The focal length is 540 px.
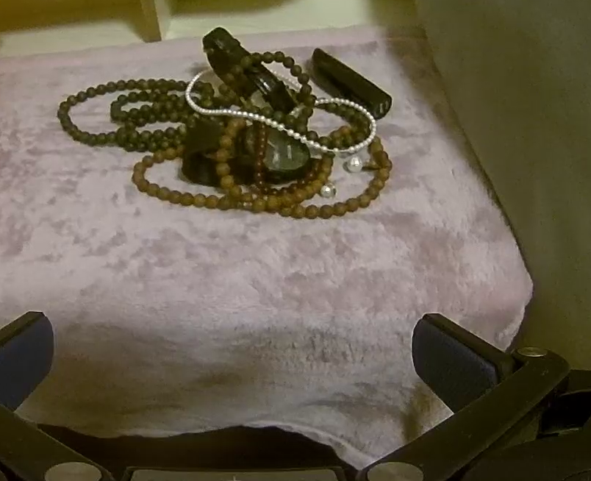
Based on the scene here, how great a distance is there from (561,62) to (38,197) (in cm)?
32.4

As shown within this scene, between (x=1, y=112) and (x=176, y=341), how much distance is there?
251 mm

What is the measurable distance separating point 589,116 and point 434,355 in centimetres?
19.3

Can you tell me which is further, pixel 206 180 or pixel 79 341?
pixel 206 180

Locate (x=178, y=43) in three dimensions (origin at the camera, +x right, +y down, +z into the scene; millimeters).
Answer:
(-98, -167, 439)

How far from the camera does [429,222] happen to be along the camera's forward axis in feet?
1.039

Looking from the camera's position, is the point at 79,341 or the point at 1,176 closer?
the point at 79,341

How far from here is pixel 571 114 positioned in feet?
0.841

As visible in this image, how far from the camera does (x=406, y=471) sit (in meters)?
0.062

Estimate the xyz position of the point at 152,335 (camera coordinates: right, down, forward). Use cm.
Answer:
(-7.5, 5.1, 28.5)

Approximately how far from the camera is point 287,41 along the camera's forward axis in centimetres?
43.8

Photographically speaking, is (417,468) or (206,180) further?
(206,180)

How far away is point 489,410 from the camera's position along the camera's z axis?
2.93 inches

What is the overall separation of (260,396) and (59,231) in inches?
6.09

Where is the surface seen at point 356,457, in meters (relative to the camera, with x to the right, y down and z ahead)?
(0.038, 0.127, 0.306)

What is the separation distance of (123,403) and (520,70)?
29.9 cm

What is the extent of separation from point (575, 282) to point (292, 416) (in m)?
0.172

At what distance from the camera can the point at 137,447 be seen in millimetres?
314

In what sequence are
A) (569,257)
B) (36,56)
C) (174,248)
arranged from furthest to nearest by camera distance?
(36,56), (174,248), (569,257)

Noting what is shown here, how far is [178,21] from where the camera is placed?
473mm

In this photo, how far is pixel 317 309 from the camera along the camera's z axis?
0.285 meters

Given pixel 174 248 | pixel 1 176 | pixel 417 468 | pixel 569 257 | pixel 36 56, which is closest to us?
pixel 417 468

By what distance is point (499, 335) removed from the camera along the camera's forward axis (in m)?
0.297
